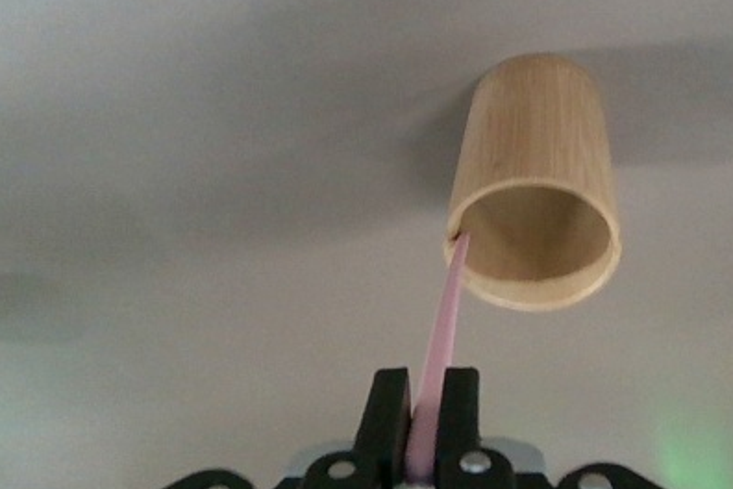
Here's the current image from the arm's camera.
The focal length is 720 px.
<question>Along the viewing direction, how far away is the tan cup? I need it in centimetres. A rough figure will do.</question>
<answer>About 39 centimeters.</answer>
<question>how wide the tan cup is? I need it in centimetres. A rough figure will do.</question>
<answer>The tan cup: about 7 centimeters.</answer>
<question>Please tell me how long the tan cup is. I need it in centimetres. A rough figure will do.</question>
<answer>It comes to about 14 centimeters.</answer>
